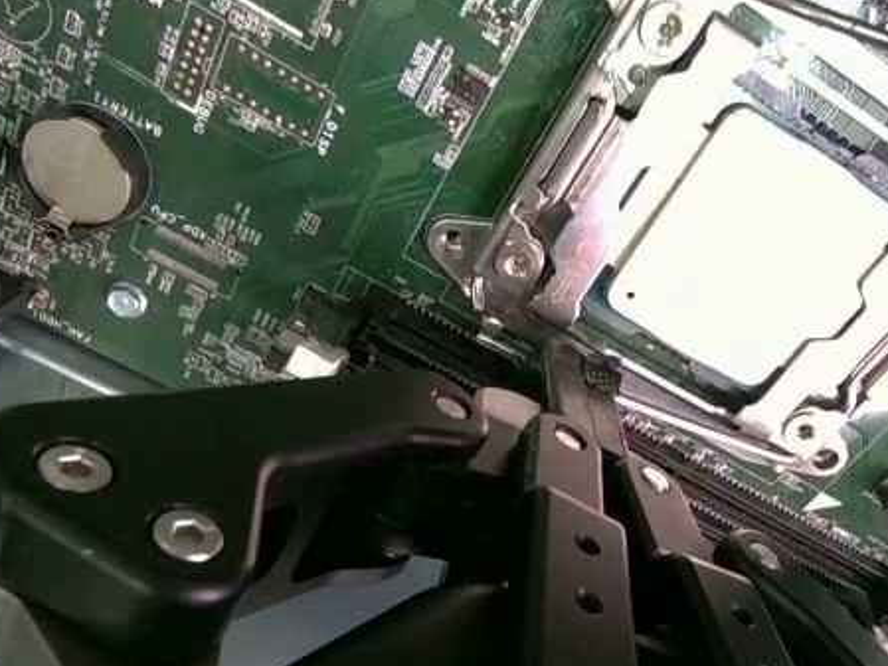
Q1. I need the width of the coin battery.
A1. 2.4 centimetres

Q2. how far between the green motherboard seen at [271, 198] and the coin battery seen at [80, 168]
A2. 3.4 centimetres

